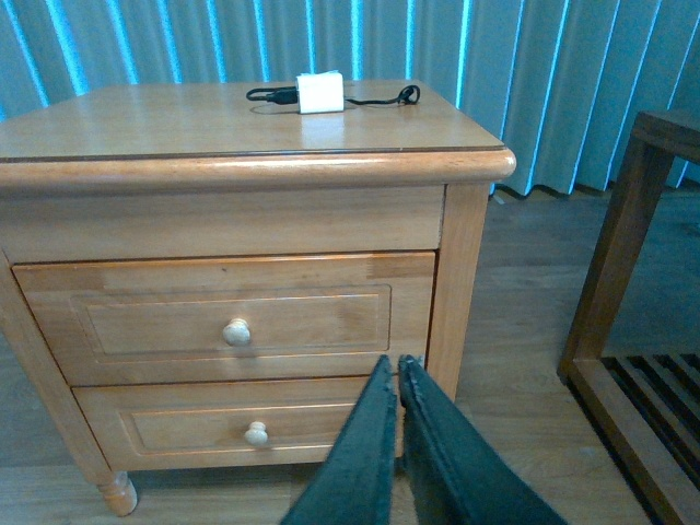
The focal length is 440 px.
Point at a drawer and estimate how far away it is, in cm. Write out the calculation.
Position in the image: (120, 323)
Opposite edges: (39, 326), (429, 313)
Span in pixels = √((429 - 39)² + (326 - 313)²) = 390 px
True span ≈ 36.8 cm
Depth = focal length × true span / span in pixels = 440 × 36.8 / 390 = 41.5 cm
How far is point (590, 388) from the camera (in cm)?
71.4
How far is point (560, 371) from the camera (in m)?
0.82
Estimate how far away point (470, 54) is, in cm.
141.8
